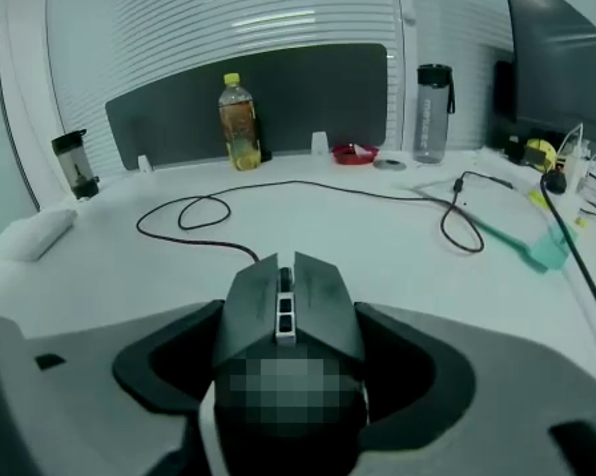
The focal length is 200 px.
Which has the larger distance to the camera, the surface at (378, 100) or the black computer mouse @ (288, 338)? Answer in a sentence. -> The surface at (378, 100) is more distant.
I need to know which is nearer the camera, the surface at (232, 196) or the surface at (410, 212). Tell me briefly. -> The surface at (410, 212), I think.
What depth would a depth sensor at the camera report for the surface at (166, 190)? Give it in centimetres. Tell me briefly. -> Around 36.4 cm.
